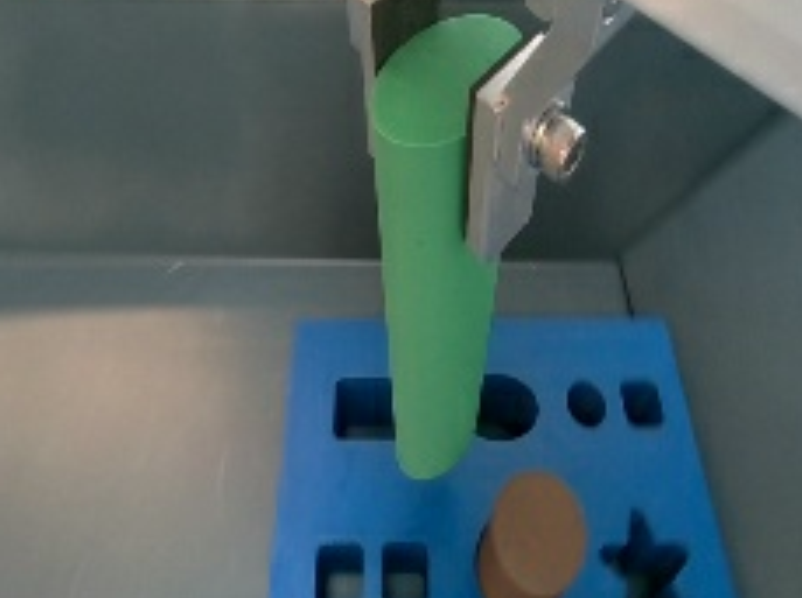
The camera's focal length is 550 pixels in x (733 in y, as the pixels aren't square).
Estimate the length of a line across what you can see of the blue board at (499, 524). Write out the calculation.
True span: about 22.6 cm
Edge pixels: (278, 524), (712, 524)
Span in the image = 712 - 278 = 434 px
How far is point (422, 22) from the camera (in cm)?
14.2
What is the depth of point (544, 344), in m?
0.33
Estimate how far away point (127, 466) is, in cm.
33.6
